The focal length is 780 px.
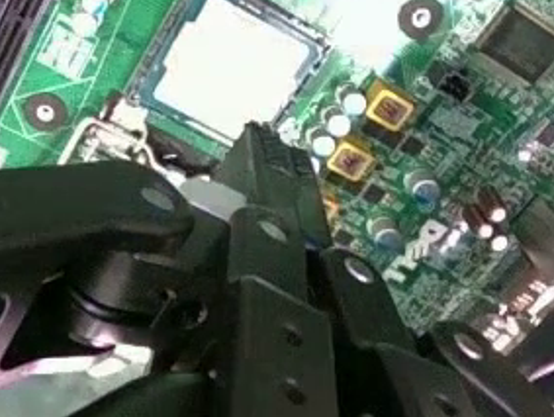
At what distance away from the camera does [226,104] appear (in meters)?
0.214

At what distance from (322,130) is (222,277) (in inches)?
4.69

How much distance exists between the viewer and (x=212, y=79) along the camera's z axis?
210 mm

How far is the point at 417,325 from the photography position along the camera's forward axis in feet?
0.882

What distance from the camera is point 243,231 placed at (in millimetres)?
122

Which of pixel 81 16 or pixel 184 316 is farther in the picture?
pixel 81 16

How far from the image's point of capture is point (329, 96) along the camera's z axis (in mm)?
222

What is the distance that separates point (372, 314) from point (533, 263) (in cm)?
14.5

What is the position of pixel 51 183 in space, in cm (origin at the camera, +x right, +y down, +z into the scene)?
(-3.1, -0.4, 10.5)

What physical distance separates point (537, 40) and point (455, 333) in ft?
0.393

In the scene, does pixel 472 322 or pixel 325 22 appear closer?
pixel 325 22

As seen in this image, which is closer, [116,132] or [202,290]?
[202,290]

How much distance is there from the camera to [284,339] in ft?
0.308

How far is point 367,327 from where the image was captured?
117 millimetres

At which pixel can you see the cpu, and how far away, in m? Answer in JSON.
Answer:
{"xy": [230, 61], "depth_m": 0.207}

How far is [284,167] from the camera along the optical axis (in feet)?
0.529

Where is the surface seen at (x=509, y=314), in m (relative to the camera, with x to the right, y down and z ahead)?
(0.078, 0.036, 0.267)

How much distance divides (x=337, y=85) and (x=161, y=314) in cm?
12.2
